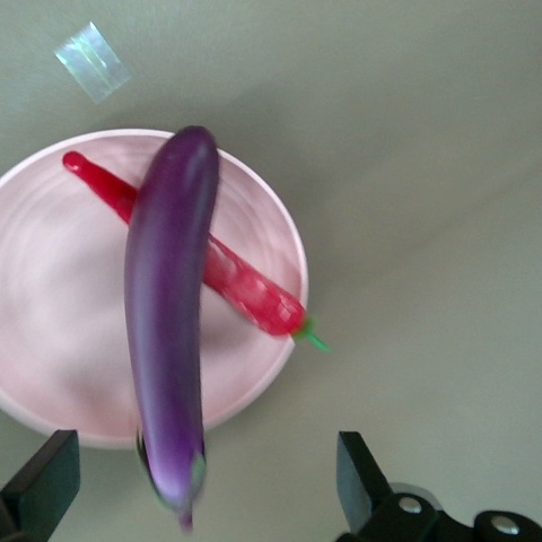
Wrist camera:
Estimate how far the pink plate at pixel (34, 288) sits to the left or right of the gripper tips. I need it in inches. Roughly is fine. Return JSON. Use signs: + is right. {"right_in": -4}
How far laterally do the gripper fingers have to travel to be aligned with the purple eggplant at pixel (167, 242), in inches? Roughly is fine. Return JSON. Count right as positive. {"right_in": -1}
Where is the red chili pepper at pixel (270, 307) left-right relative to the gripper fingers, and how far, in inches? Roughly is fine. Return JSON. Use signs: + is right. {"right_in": 1}
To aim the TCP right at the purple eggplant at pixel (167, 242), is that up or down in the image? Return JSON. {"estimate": "up"}
